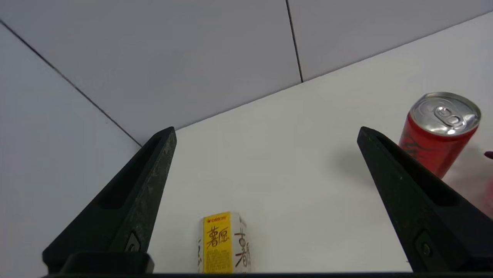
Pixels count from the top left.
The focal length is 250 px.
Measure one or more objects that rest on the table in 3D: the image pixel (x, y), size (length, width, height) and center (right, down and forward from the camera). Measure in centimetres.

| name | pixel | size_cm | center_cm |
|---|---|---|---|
| yellow snack box | [223, 244] | [7.2, 6.1, 6.4] | [-2.5, 15.3, 34.6] |

